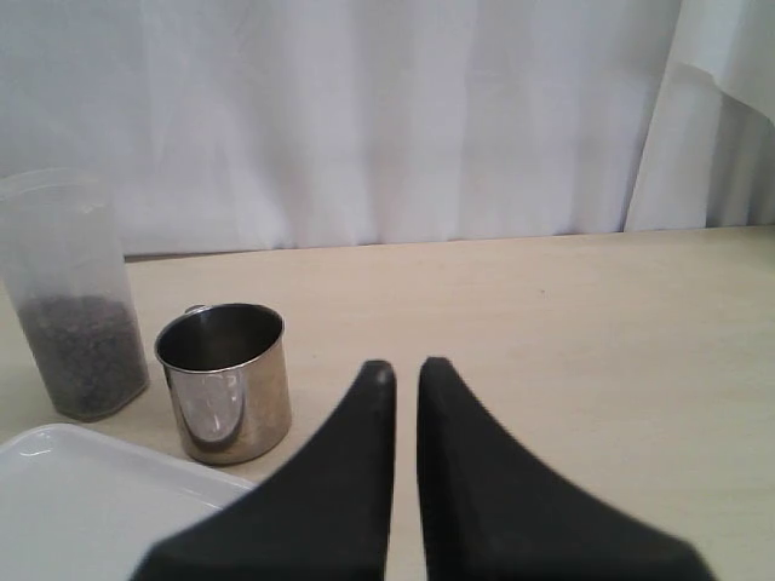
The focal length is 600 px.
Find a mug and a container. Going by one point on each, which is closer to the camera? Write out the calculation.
Mug: pixel (219, 351), depth ≈ 44.2 cm
Container: pixel (63, 271), depth ≈ 39.5 cm
Depths: 39.5 < 44.2
Answer: container
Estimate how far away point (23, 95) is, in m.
0.625
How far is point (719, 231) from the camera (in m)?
0.746
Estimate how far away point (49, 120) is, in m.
0.638
